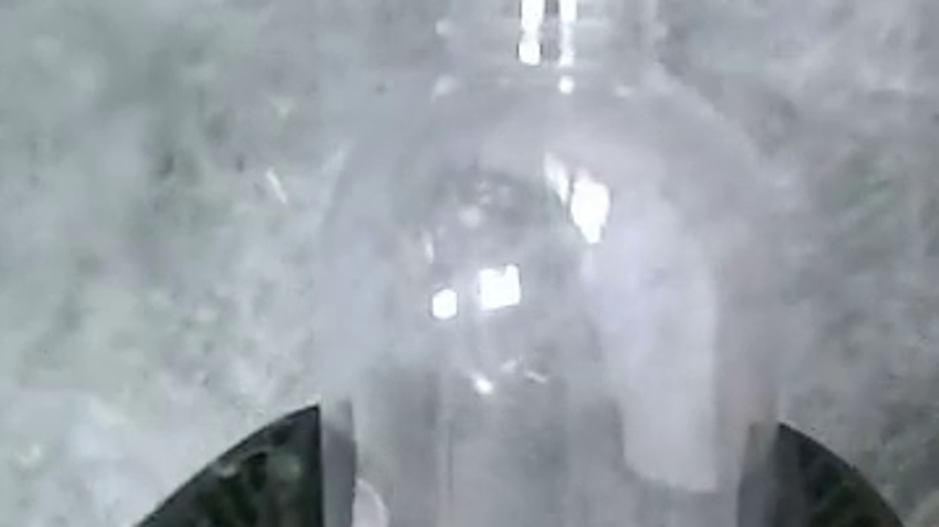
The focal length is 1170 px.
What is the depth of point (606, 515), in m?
0.124
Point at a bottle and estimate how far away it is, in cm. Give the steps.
Location: (549, 356)
Endpoints: (322, 384), (773, 384)
Apparent size = 773 − 322 = 451 px
Real size ≈ 4.8 cm
Depth = focal length × real size / apparent size = 1170 × 4.8 / 451 = 12.5 cm
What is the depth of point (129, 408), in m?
0.131
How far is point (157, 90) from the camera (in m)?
0.118
